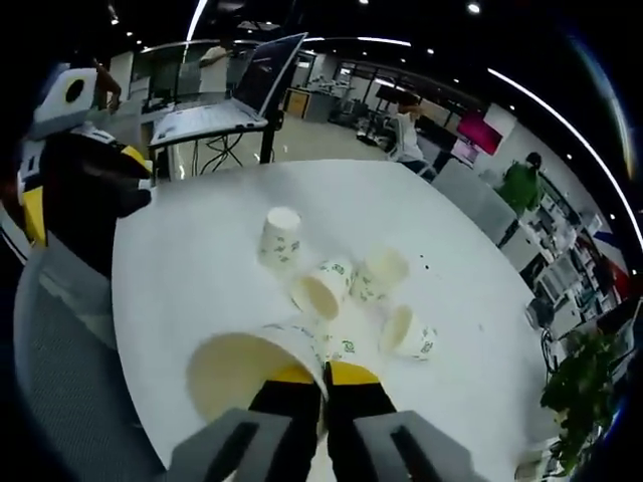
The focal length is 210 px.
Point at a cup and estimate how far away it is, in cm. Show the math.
Pixel: (317, 291)
Edge pixels: (309, 314), (333, 259)
Apparent size = √((333 - 309)² + (314 - 259)²) = 60 px
Actual size ≈ 8.8 cm
Distance = focal length · actual size / apparent size = 210 · 8.8 / 60 = 30.8 cm
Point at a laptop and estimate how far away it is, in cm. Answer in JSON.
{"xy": [242, 112], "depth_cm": 44.0}
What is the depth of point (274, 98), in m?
0.43
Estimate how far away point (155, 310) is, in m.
0.23
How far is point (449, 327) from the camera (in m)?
0.35
